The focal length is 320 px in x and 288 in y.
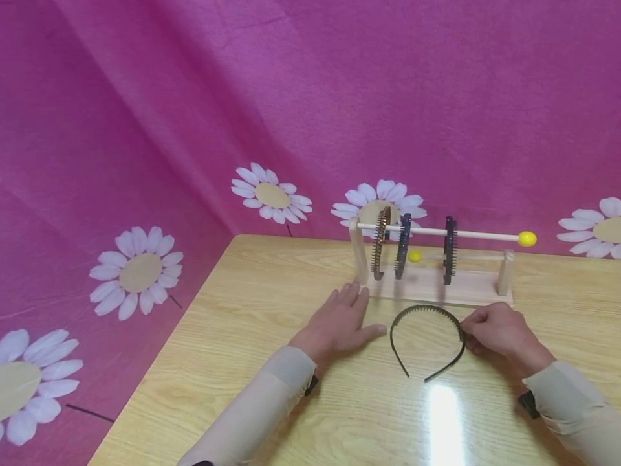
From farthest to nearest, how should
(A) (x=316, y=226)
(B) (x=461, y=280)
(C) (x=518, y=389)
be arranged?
(A) (x=316, y=226)
(B) (x=461, y=280)
(C) (x=518, y=389)

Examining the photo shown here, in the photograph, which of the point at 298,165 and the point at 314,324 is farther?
the point at 298,165

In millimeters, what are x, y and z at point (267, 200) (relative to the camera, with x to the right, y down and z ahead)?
(-93, -78, 707)

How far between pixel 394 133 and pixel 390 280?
0.310m

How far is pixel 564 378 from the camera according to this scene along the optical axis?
347mm

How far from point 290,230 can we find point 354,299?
271 millimetres

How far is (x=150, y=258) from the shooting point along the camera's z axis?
59.7 centimetres

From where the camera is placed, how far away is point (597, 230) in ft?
1.673

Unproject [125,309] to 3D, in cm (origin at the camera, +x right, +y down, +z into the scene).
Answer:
(-30.8, 14.3, 56.2)

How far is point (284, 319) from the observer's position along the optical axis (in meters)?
0.645

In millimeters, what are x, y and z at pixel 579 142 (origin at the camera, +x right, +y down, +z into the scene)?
(347, -129, 397)

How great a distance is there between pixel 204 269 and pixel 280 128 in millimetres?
429

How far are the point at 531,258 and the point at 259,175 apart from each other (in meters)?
0.551

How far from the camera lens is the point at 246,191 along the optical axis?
70.0cm

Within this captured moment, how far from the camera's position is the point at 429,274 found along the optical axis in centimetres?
61.5

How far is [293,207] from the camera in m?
0.696

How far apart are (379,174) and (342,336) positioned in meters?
0.306

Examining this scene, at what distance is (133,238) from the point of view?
551mm

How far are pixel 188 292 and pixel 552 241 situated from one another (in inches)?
28.74

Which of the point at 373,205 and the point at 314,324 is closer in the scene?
the point at 314,324

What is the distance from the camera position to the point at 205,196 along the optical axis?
716 mm

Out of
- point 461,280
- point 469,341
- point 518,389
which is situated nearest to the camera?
point 518,389

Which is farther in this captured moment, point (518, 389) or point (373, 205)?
point (373, 205)
